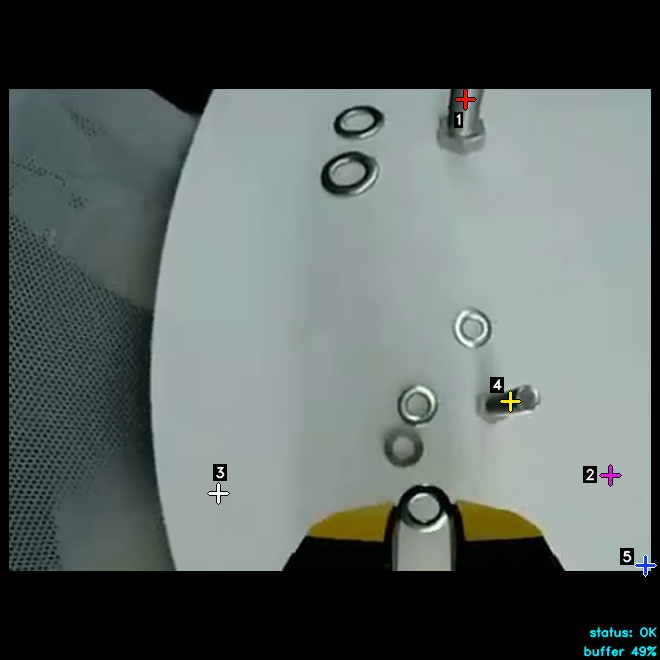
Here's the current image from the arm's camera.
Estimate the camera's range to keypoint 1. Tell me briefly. The camera is separated from keypoint 1 by 6.3 inches.
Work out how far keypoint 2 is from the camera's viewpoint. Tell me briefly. In this image, the depth of keypoint 2 is roughly 5.2 inches.
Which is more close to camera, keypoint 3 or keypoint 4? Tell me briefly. In the comparison between keypoint 3 and keypoint 4, the closer to the camera is keypoint 4.
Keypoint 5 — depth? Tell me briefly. The z-distance from the camera to keypoint 5 is 4.2 inches.
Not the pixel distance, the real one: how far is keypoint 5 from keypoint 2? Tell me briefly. Keypoint 5 and keypoint 2 are 2.9 inches apart.
